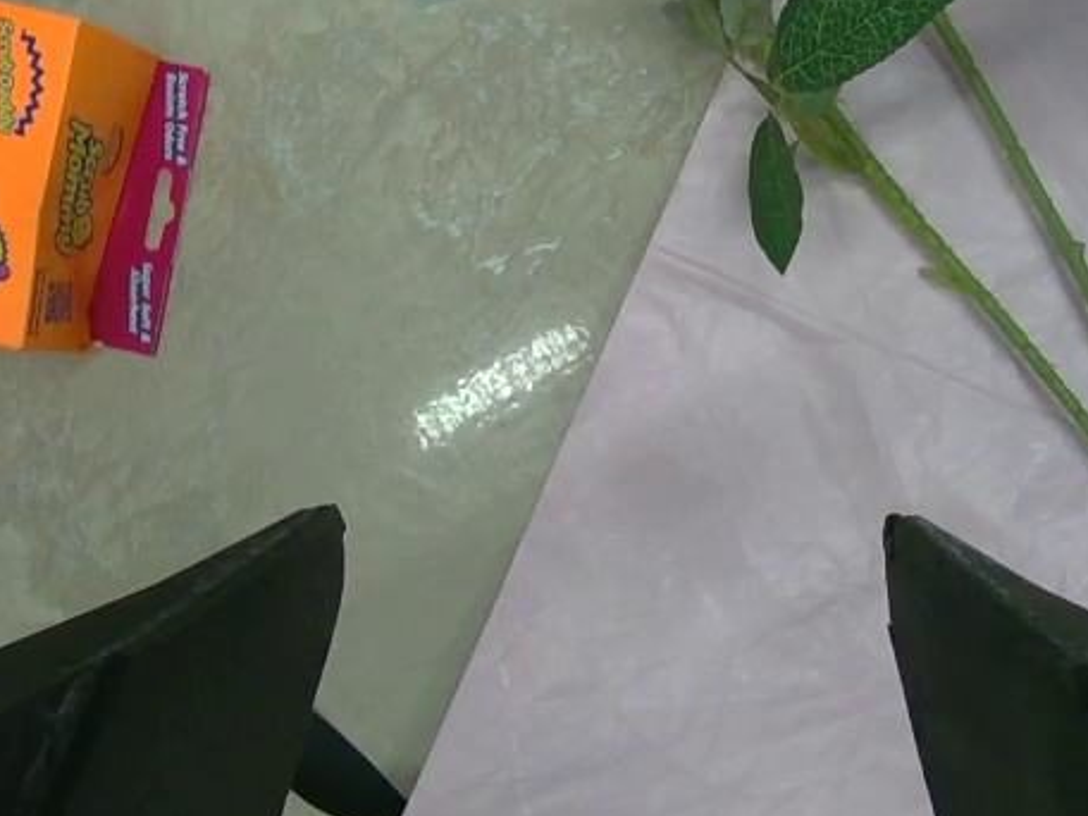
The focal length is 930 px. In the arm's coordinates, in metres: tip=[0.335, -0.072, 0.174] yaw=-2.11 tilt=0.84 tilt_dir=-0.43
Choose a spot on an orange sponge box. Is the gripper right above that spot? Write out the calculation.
Orange sponge box: pixel (13, 106)
Going straight down, the gripper lands at: (687, 450)
Gap right in the image ≈ -0.202 m
Gap up in the image ≈ 0.104 m
Image right, in the arm's axes = (cos(yaw), sin(yaw)) = (cos(-2.11), sin(-2.11)) = (-0.513, -0.858)
Image up, in the arm's axes = (-sin(yaw), cos(yaw)) = (0.858, -0.513)
Move = gap right · image right + gap up · image up = -0.202 · (-0.513, -0.858) + 0.104 · (0.858, -0.513) = (0.193, 0.120) m
Goal = tip + move = (0.335, -0.072) + (0.193, 0.120) = (0.528, 0.048) m
Length of the move = √(0.193² + 0.120²) = 0.227 m
Lined up (within 0.02 m)? 0.227 ≥ 0.02, so no
